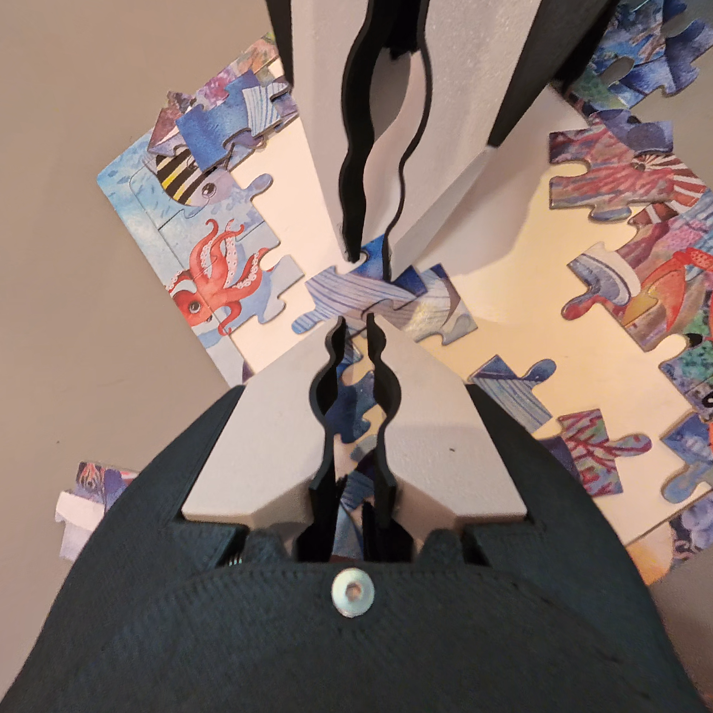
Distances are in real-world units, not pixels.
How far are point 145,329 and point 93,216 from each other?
71 mm

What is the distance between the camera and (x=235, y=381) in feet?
0.542

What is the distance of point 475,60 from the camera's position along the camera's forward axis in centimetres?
8.4

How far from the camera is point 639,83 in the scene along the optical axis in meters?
0.149

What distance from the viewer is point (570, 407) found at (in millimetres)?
144

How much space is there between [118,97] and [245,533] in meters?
0.241

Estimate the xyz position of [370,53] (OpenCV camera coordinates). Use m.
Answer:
(0.004, -0.090, 0.102)

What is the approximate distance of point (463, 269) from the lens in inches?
6.06

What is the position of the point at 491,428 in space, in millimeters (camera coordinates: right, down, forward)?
(32, 17, 81)

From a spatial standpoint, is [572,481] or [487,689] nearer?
[487,689]

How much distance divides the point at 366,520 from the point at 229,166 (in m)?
0.184

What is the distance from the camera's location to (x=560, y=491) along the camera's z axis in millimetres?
67

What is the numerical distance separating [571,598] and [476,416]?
0.129 feet

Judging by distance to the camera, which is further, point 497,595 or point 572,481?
point 572,481

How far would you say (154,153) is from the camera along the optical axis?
0.181m

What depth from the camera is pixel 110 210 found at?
183 millimetres

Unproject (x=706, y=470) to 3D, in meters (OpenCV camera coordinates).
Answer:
(0.136, 0.044, 0.133)

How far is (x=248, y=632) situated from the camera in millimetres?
45

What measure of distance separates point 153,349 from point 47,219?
0.099 meters

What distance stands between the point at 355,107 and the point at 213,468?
114mm

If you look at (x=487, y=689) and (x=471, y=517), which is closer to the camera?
(x=487, y=689)
